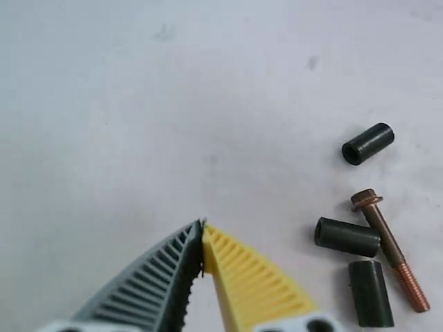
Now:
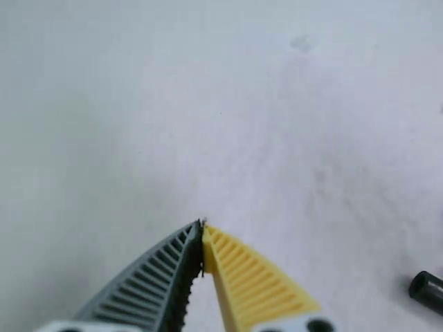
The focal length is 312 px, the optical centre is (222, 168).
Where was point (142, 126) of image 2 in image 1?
[23, 172]
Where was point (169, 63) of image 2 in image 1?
[40, 99]
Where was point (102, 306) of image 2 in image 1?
on the gripper
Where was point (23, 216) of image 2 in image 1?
out of view
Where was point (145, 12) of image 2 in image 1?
[3, 55]
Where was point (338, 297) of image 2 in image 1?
hidden
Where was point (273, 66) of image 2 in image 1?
[147, 74]
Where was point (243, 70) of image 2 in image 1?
[118, 85]
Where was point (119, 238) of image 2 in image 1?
[25, 295]
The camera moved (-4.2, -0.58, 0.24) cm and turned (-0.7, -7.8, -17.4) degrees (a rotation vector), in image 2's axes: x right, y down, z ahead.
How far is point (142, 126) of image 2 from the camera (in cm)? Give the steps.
Match in image 1: (23, 172)
Lens distortion: small
Corrected for the turn = (23, 172) rotated by (0.7, 7.8, 17.4) degrees = (85, 119)
Disparity in x = 85 - 142 = -57 px
Pixels from centre = 85 - 222 = -137 px
Depth = (focal length · move right - pixels from centre · move ahead) / disparity = (312 · (-4.2) - (-137) · 0.24) / (-57) = (-1310.4 - (-32.88)) / (-57) = -1277.52 / (-57) = 22.4 cm
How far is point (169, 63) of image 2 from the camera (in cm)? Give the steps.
Match in image 1: (40, 99)
Lens distortion: small
Corrected for the turn = (40, 99) rotated by (0.7, 7.8, 17.4) degrees = (119, 57)
Disparity in x = 119 - 169 = -50 px
Pixels from centre = 119 - 222 = -103 px
Depth = (focal length · move right - pixels from centre · move ahead) / disparity = (312 · (-4.2) - (-103) · 0.24) / (-50) = (-1310.4 - (-24.72)) / (-50) = -1285.68 / (-50) = 25.7 cm
